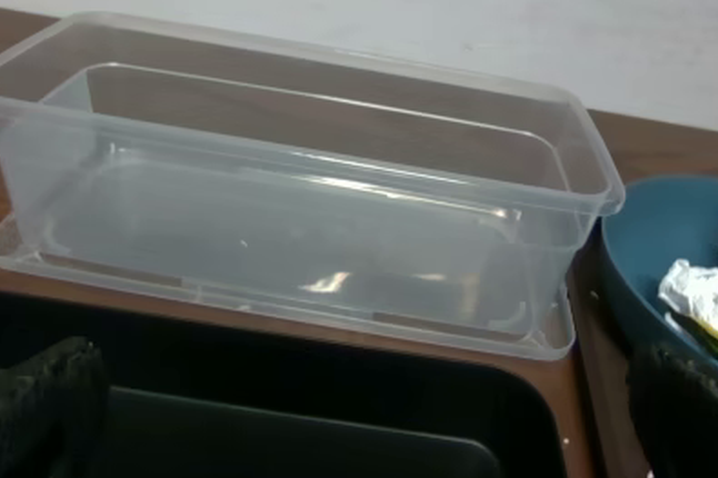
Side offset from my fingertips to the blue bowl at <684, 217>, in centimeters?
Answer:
22.2 cm to the right to line up with the blue bowl at <684, 217>.
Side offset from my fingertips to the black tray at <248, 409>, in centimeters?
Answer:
5.4 cm to the left to line up with the black tray at <248, 409>.
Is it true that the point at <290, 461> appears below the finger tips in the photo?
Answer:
Yes.
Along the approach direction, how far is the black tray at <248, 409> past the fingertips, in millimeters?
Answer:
The black tray at <248, 409>: 120 mm.
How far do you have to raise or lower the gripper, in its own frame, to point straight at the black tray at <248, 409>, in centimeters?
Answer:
For the arm to point straight at the black tray at <248, 409>, its up/down shift in the gripper's frame is 14.6 cm down.
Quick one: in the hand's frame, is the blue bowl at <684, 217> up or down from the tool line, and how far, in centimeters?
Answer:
For the arm to point straight at the blue bowl at <684, 217>, its up/down shift in the tool frame is 14.2 cm down.
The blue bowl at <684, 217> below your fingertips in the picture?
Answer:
No.
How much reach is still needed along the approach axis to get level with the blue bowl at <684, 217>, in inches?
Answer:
Roughly 11.2 in.
